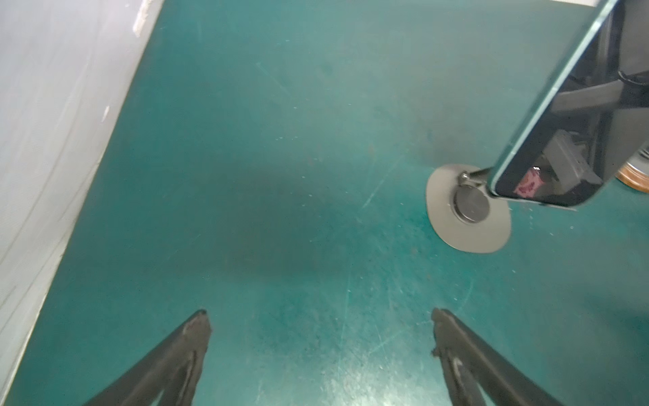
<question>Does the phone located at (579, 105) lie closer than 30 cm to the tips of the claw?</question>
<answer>yes</answer>
